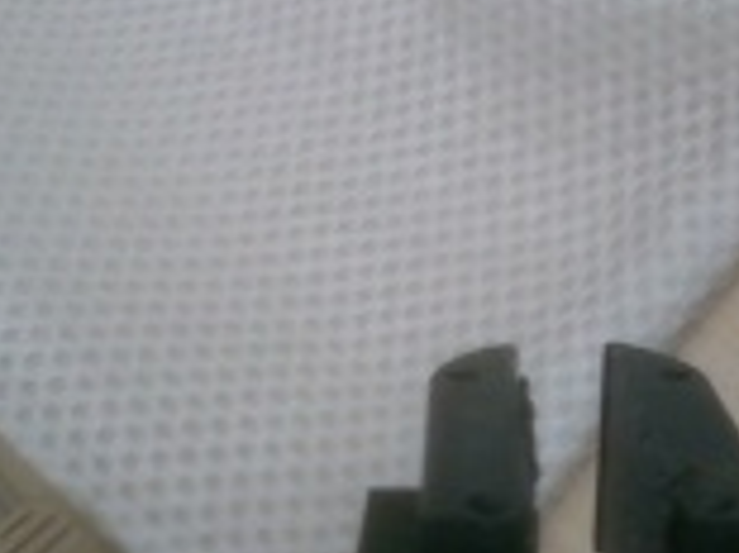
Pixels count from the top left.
* **nearer to lens (the surface at 545,464 / the surface at 307,231):** The surface at 545,464.
* **the surface at 202,11 to the surface at 545,464 dist:** 10.2cm.
* **the surface at 464,302/the surface at 698,479 closer to camera:** The surface at 698,479.
* **the surface at 445,340 depth estimate:** 15.8cm.
* **farther object (the surface at 216,407 | the surface at 202,11):** The surface at 202,11.
